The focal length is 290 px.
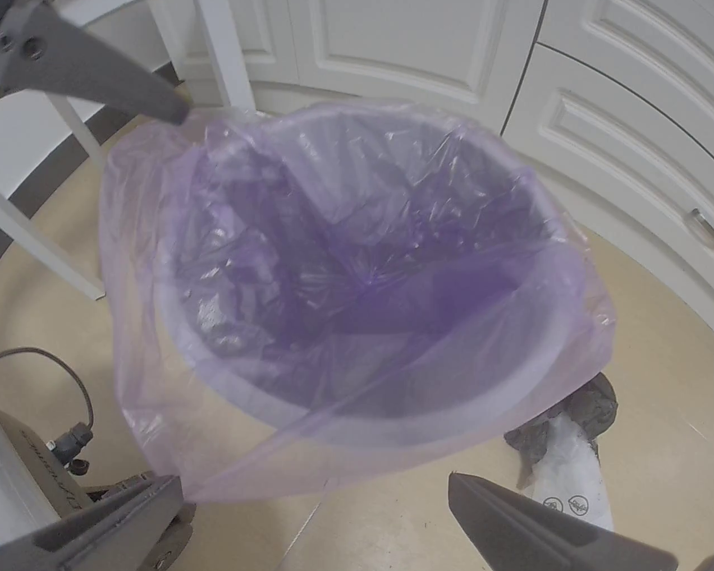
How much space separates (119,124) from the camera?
2.218ft

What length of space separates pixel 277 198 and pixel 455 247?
0.449 ft

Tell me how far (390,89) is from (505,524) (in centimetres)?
60.6

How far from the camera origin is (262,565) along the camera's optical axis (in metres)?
0.216

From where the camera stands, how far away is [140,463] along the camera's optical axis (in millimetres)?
258

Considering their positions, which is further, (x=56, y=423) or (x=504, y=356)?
(x=56, y=423)

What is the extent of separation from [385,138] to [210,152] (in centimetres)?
12.6

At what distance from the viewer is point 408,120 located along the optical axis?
0.206 m

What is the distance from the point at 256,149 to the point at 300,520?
0.357 m

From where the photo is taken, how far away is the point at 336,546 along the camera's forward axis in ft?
0.774

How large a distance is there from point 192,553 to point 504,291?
40.8 centimetres

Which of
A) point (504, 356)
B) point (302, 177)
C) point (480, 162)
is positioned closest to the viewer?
point (504, 356)

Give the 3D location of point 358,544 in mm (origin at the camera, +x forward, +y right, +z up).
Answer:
(239, 13, -275)

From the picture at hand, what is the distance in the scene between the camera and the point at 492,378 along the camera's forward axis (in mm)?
114

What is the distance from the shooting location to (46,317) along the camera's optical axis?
1.157ft

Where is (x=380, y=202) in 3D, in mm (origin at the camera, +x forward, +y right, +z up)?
(240, 20, 68)

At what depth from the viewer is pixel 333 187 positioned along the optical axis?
233 mm

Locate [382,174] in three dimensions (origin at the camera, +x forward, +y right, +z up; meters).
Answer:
(0.229, 0.021, 0.088)

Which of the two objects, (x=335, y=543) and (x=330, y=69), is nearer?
(x=335, y=543)

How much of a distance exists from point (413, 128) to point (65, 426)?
56.6 cm

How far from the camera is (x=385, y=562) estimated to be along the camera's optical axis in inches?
9.05

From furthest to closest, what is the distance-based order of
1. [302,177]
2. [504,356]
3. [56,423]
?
1. [56,423]
2. [302,177]
3. [504,356]
